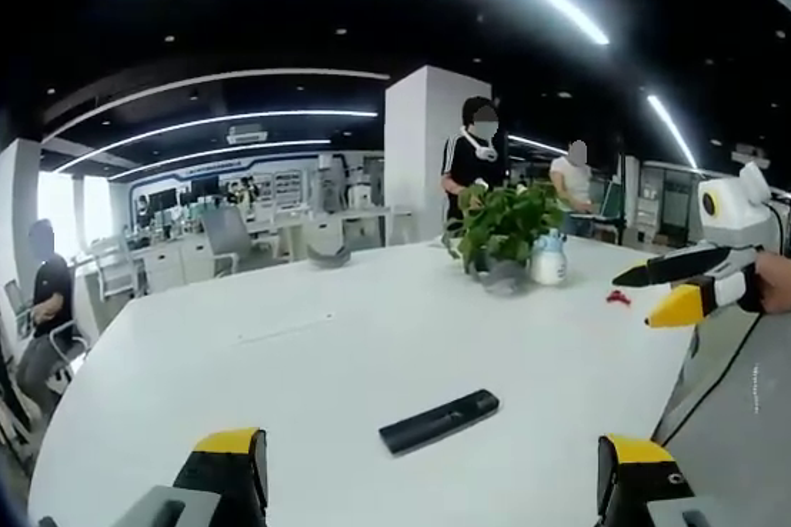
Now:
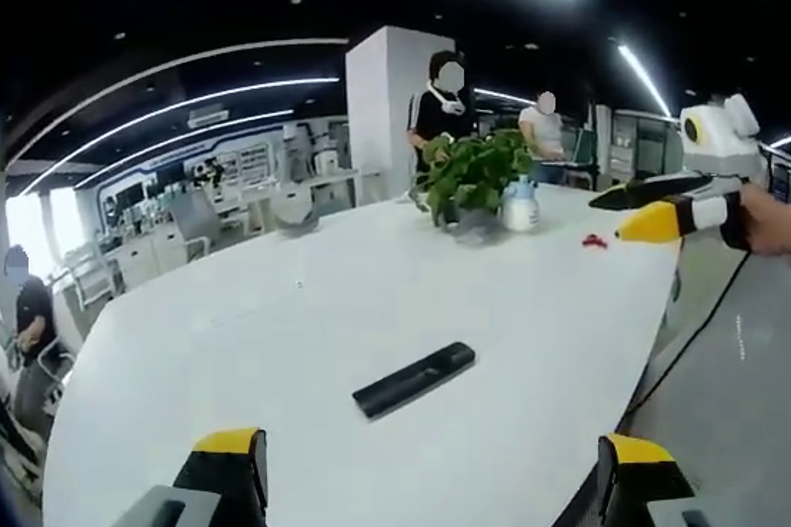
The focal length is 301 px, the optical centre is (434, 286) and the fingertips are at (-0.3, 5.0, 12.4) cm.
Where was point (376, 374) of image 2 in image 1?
[403, 413]
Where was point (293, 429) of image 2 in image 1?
[314, 454]
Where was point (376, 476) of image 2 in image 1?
[396, 509]
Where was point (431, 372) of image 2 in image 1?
[457, 415]
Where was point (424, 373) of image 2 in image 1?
[450, 416]
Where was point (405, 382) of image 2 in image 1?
[431, 423]
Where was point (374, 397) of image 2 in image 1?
[400, 435]
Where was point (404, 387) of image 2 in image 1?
[430, 428]
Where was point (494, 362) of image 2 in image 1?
[517, 411]
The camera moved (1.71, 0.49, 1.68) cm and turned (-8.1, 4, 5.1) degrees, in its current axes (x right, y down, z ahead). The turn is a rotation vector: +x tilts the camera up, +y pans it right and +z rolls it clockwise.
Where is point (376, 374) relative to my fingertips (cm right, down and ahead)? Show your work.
Match in image 1: (403, 413)
Lens distortion: small
Corrected for the turn = (403, 413) rotated by (8.1, -4, -5.1) degrees = (393, 369)
Shift in x = 393 - 376 = 17 px
Pixels from centre = 393 - 434 = -41 px
Depth = (focal length * move right - pixels from centre * move ahead) / shift = (301 * 1.71 - (-41) * 1.68) / 17 = (514.71 - (-68.88)) / 17 = 583.59 / 17 = 34.3 cm
Right of the camera ≈ -7.0 cm
Down from the camera ≈ 10.6 cm
From the fingertips = (right, down, depth) - fingertips = (-7.0, 10.6, 34.3) - (-0.3, 5.0, 12.4) = (-6.7, 5.6, 21.9) cm
Between the fingers? no
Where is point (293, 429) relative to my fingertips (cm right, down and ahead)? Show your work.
Match in image 1: (314, 454)
Lens distortion: too large to triangulate
Depth by eye ≈ 26.8 cm
Right of the camera ≈ -15.0 cm
Down from the camera ≈ 15.1 cm
From the fingertips = (right, down, depth) - fingertips = (-15.0, 15.1, 26.8) - (-0.3, 5.0, 12.4) = (-14.7, 10.1, 14.4) cm
Between the fingers? no
